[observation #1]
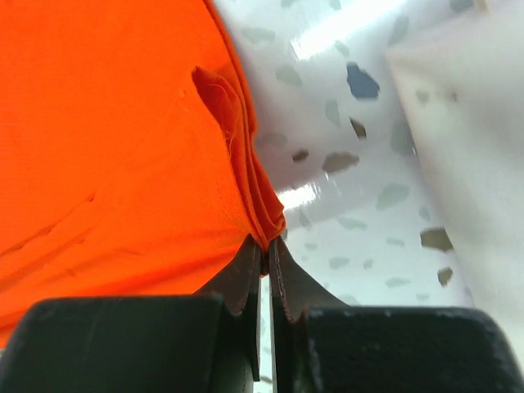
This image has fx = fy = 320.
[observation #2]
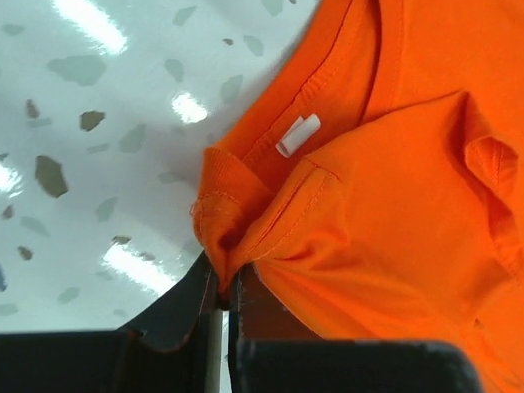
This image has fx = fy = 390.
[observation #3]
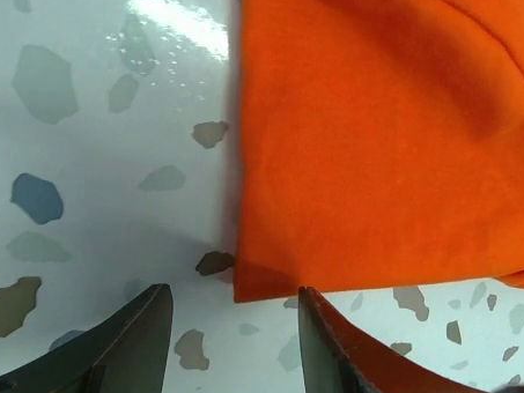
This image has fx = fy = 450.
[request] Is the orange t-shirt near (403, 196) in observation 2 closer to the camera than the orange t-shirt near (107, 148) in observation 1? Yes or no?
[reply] no
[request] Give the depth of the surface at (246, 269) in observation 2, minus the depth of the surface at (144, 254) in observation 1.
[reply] -4.2 in
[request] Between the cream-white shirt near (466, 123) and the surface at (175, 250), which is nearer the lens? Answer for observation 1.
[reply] the cream-white shirt near (466, 123)
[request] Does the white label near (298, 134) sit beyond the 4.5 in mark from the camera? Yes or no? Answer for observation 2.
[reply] yes
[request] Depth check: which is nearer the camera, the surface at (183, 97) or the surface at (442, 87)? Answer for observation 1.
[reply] the surface at (442, 87)
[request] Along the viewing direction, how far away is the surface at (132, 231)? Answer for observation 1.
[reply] 8.7 in
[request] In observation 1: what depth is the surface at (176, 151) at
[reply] 7.8 in
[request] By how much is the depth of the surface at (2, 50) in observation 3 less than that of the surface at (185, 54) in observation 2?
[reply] 3.1 in
